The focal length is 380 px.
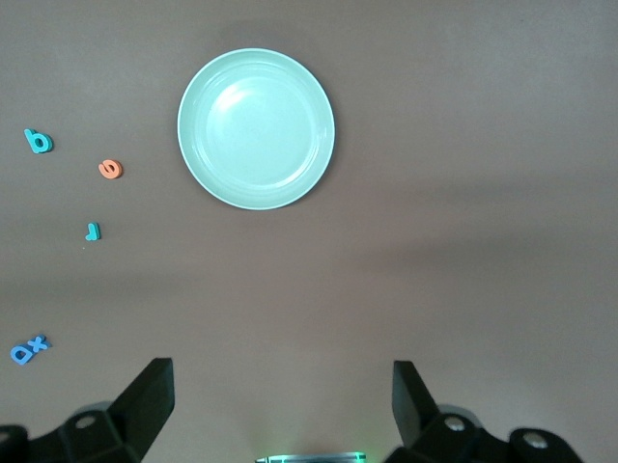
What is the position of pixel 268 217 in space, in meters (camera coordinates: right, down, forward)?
(-0.060, -0.022, 0.532)

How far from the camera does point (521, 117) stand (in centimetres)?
49.4

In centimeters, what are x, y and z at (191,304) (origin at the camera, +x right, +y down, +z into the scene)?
(-18.4, 11.0, 57.2)

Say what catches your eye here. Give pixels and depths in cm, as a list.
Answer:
- pale green plate [256, 128]: 49.1 cm

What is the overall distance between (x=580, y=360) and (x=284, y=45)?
66.8cm

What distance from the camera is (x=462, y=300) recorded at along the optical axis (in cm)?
57.4

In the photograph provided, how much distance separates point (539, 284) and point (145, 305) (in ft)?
1.984

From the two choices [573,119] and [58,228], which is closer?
[573,119]

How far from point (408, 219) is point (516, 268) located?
18.6cm

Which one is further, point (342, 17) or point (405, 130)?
point (405, 130)

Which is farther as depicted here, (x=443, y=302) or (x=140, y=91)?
(x=443, y=302)

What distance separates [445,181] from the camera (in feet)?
1.703

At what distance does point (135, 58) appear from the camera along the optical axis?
1.538ft

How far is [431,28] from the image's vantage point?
1.517 feet

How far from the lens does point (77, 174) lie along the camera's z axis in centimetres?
51.1

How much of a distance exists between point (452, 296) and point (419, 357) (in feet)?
0.383

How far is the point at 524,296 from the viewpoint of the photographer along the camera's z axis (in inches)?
22.56

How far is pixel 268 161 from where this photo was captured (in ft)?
1.653
